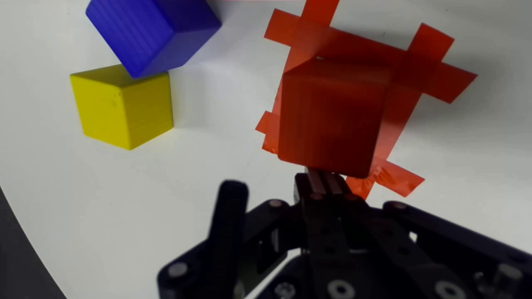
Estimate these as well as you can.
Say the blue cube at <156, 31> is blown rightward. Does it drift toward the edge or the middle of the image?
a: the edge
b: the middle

b

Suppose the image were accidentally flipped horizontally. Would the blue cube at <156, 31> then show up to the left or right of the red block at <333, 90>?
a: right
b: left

a

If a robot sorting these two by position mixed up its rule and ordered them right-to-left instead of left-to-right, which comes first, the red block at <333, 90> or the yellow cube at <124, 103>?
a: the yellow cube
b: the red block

b

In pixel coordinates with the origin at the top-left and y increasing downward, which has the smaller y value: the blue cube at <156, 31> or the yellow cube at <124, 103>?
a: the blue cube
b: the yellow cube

a

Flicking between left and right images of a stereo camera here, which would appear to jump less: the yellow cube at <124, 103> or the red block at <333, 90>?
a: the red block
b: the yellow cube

b

